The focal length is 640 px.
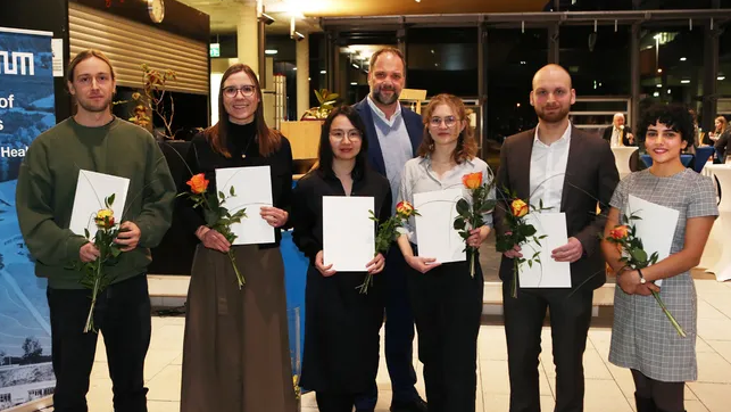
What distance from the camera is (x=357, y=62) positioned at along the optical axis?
1399cm

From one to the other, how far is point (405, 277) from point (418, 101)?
4.83m

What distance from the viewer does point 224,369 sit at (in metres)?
2.67

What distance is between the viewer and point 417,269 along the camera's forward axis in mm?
2536

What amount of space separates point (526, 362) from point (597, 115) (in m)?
11.6

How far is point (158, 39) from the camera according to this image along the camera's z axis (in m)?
7.74

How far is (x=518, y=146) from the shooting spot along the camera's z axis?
2.63 meters

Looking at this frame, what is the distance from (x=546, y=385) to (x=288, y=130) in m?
2.63

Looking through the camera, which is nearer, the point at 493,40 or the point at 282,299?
the point at 282,299

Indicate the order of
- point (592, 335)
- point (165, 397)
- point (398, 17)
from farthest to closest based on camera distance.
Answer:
point (398, 17) > point (592, 335) > point (165, 397)

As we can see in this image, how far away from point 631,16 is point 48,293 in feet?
42.0

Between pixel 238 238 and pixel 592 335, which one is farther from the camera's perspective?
pixel 592 335

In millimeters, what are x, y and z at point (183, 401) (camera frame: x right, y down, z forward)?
(-759, 814, 2675)

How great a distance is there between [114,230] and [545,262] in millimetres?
1636

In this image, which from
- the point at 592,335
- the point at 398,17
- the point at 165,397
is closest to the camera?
the point at 165,397

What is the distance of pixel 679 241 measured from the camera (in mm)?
2383

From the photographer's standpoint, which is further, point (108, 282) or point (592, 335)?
point (592, 335)

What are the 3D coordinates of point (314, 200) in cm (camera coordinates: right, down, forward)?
(-21, -2, 263)

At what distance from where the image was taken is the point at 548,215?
2460 mm

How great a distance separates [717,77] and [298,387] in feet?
42.6

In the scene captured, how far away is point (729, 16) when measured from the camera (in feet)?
41.1

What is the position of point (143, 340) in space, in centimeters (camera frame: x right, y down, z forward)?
(-88, 53, 254)

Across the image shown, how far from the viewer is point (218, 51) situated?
13.1m
